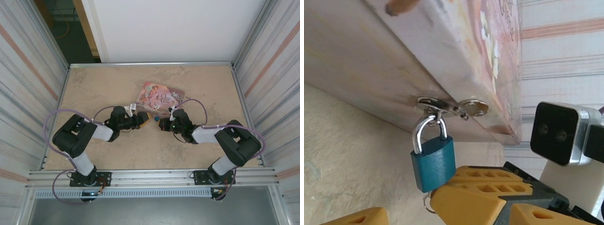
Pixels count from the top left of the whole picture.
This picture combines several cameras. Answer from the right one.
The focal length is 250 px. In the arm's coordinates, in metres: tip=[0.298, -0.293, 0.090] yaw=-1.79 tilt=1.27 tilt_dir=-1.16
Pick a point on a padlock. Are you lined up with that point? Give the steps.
Padlock: at (433, 163)
Spot straight below the gripper: (305, 202)
Offset right in the picture ~ 0.030 m
Offset up in the picture ~ 0.019 m
Picture right, in the arm's axes = (cos(yaw), sin(yaw)) = (cos(-1.79), sin(-1.79)) = (-0.217, -0.976)
Picture up, in the arm's axes = (-sin(yaw), cos(yaw)) = (0.976, -0.217)
Move = offset right * picture right + offset up * picture up = 0.030 * (-0.217, -0.976) + 0.019 * (0.976, -0.217) = (0.012, -0.033) m
New position = tip + move = (0.298, -0.293) + (0.012, -0.033) = (0.310, -0.326) m
Length of the move = sqrt(0.012**2 + (-0.033)**2) = 0.035 m
Lined up (within 0.02 m)? 0.035 >= 0.02, so no
